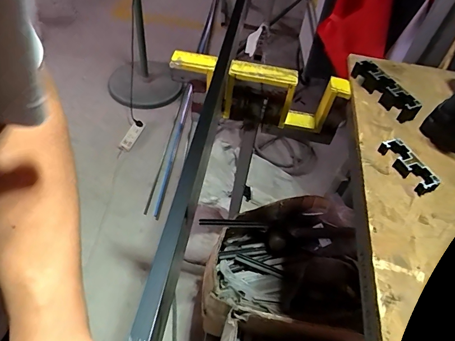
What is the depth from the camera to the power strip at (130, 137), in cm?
176.4
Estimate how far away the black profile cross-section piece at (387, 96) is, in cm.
61.1
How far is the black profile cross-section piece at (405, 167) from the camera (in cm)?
51.0
